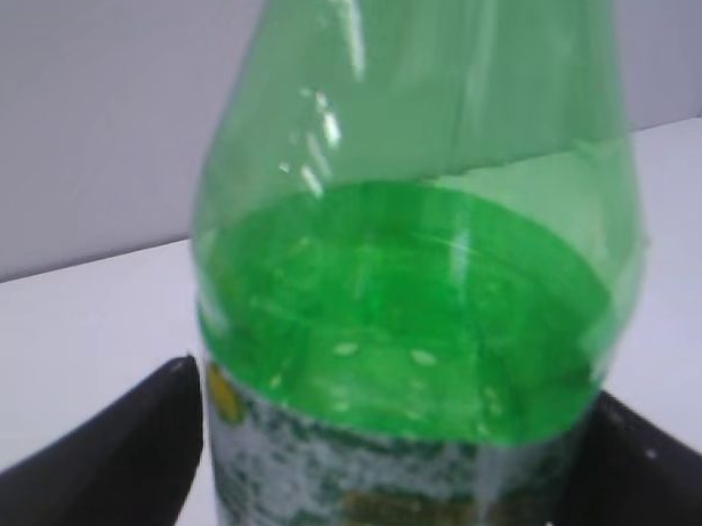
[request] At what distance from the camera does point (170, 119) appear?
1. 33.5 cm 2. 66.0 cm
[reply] 1.
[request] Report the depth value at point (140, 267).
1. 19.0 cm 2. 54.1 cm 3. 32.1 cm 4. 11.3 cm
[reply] 3.
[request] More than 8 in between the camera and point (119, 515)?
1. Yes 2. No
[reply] 2.
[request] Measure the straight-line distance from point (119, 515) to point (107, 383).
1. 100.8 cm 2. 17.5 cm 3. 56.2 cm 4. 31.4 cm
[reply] 2.
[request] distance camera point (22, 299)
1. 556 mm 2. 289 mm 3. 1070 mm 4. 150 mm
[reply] 2.
